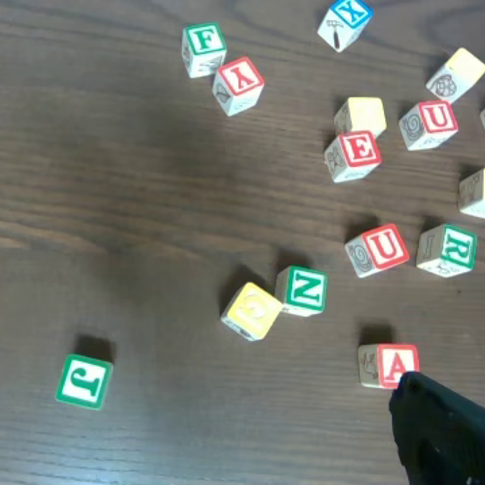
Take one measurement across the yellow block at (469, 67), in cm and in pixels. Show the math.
Actual span ~ 2.9 cm
Edges: (453, 55), (480, 76)
Span in pixels = sqrt((480 - 453)**2 + (76 - 55)**2) = 34 px
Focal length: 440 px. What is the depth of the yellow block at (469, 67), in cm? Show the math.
Depth = focal length * actual span / span in pixels = 440 * 2.9 / 34 = 37.5 cm
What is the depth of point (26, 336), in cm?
31.8
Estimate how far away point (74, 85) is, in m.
0.38
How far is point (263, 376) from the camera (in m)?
0.33
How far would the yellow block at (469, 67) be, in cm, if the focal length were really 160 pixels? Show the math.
Depth = focal length * actual span / span in pixels = 160 * 2.9 / 34 = 13.6 cm
